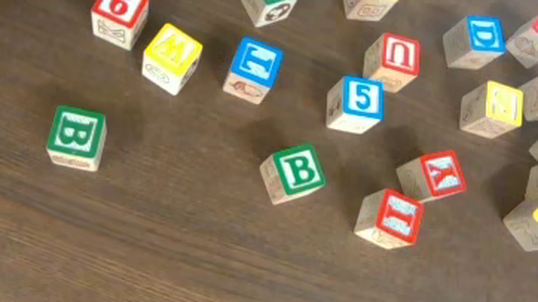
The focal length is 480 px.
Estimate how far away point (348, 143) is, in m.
0.367
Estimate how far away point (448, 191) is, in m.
0.337
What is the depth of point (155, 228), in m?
0.324
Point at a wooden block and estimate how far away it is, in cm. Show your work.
Pixel: (79, 128)
Endpoints: (51, 132), (103, 144)
Size in the image = √((103 - 51)² + (144 - 132)²) = 53 px
True size ≈ 3.3 cm
Distance = focal length × true size / size in the image = 480 × 3.3 / 53 = 29.9 cm
